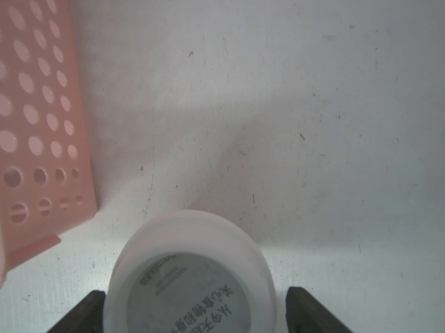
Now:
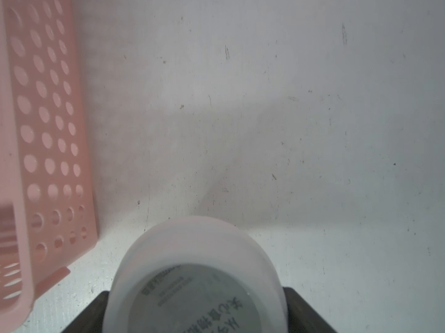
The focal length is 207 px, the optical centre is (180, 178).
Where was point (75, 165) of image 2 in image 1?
[67, 122]
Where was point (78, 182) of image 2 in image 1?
[70, 143]
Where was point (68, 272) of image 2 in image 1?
[58, 241]
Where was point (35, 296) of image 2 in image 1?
[8, 265]
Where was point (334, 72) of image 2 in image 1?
[387, 0]
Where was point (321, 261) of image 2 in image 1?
[359, 238]
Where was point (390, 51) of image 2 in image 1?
out of view
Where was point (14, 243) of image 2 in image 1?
[10, 213]
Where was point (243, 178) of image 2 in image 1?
[266, 138]
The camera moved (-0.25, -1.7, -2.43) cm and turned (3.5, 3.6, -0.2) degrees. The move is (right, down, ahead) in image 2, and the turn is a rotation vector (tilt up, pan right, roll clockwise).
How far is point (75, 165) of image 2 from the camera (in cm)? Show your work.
Match in image 1: (67, 122)
Lens distortion: small
With the camera's turn undone = (67, 122) rotated by (-3.5, -3.6, 0.2) degrees = (52, 133)
Disparity in y = 133 − 165 = -32 px
Pixels from centre = 133 − 178 = -45 px
Depth = (focal length × move down − pixels from centre × move ahead) / disparity = (207 × (-1.7) − (-45) × (-2.43)) / (-32) = (-351.9 − 109.35) / (-32) = -461.25 / (-32) = 14.4 cm
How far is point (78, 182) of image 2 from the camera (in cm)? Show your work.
Match in image 1: (70, 143)
Lens distortion: small
With the camera's turn undone = (70, 143) rotated by (-3.5, -3.6, 0.2) degrees = (54, 154)
Disparity in y = 154 − 182 = -28 px
Pixels from centre = 154 − 178 = -24 px
Depth = (focal length × move down − pixels from centre × move ahead) / disparity = (207 × (-1.7) − (-24) × (-2.43)) / (-28) = (-351.9 − 58.32) / (-28) = -410.22 / (-28) = 14.7 cm
